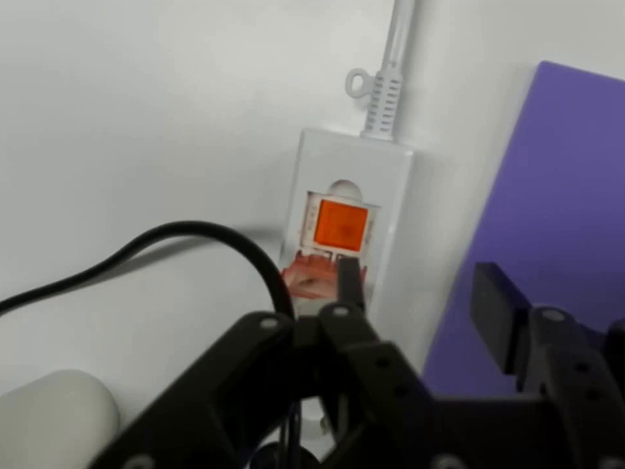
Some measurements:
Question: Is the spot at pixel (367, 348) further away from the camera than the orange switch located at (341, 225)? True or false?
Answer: false

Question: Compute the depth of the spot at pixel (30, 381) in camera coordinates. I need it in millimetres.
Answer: 315 millimetres

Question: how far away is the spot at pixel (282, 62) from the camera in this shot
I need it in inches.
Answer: 9.3 inches

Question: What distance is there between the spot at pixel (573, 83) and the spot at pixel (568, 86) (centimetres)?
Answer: 0.2 centimetres

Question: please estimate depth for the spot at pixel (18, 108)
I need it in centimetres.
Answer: 27.6 centimetres

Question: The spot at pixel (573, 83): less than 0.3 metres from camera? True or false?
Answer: true

